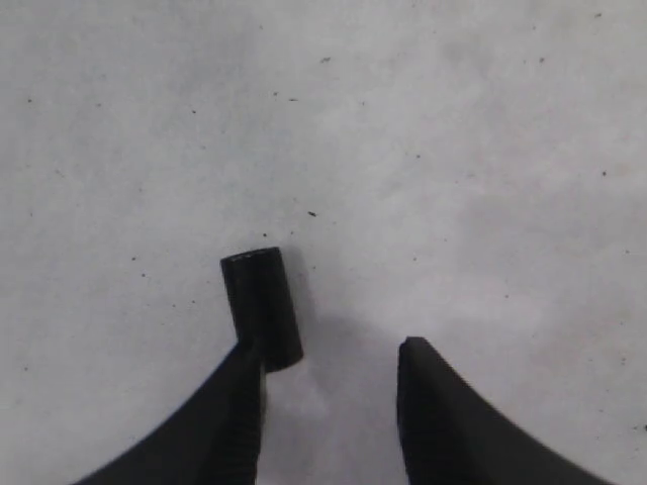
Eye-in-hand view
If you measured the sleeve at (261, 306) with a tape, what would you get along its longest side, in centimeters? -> 3.5 centimeters or so.
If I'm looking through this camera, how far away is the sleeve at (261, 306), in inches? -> Estimated at 5.5 inches.
